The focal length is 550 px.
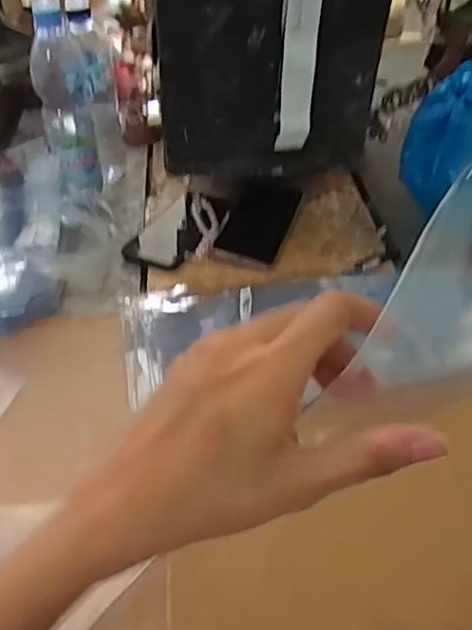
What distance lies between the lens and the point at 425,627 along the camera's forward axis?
1.197 feet

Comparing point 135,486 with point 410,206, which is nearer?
point 135,486

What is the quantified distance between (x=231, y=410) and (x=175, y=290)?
0.460 m

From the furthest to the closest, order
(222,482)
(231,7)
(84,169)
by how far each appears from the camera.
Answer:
(84,169), (231,7), (222,482)

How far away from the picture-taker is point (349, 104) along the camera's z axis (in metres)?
0.549

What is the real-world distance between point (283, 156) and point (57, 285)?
0.925 feet

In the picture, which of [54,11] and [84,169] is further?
[84,169]

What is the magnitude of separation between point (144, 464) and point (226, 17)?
1.386 feet

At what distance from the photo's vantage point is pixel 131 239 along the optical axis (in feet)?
2.273

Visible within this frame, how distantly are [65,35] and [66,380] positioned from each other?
1.422 ft

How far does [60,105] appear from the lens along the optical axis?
0.703m

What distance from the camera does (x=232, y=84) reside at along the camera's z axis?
52.5 cm

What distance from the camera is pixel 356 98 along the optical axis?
547mm

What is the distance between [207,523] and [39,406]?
35.4cm

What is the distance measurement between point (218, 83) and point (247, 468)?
0.426m

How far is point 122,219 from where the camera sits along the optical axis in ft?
2.353

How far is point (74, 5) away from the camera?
0.675 meters

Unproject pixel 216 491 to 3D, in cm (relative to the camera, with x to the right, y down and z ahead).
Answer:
(-0.8, 6.2, 19.2)

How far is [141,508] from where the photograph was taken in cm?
19.2

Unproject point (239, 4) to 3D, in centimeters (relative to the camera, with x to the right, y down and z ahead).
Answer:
(0.1, -26.1, 48.2)

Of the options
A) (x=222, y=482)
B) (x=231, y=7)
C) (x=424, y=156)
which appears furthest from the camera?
(x=424, y=156)

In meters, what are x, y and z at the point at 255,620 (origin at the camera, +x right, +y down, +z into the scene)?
(0.012, 0.202, 0.362)

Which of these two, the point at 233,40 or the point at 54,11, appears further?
the point at 54,11
